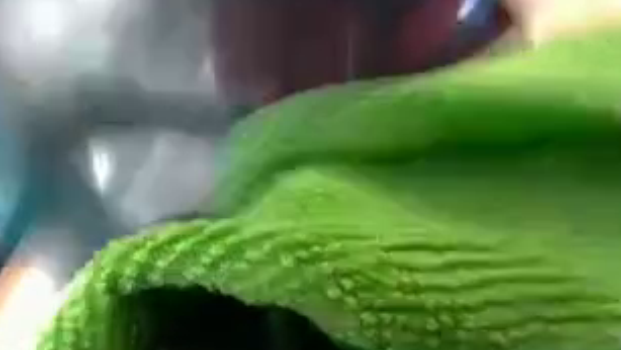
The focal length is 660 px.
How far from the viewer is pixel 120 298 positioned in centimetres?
7.3

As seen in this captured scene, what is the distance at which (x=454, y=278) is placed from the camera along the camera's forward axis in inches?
3.06

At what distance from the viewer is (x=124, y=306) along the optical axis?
0.07 metres

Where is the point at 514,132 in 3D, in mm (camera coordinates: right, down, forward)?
(31, -7, 110)

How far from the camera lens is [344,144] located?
0.341 feet

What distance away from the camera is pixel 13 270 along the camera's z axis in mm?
488

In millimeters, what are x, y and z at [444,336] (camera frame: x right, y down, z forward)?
(14, 17, 73)

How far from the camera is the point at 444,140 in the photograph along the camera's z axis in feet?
0.35

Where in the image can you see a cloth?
[522,219]

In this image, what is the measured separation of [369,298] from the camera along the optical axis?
0.239 feet

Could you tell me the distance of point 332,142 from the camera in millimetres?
103
